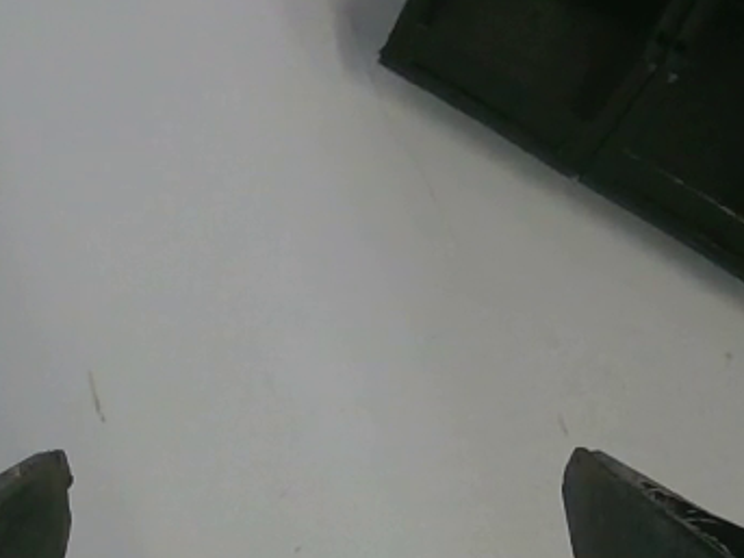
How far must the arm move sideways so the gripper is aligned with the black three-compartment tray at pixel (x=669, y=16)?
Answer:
Right 16.8 cm.
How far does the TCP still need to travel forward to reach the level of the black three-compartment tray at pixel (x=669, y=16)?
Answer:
Around 30.6 cm.
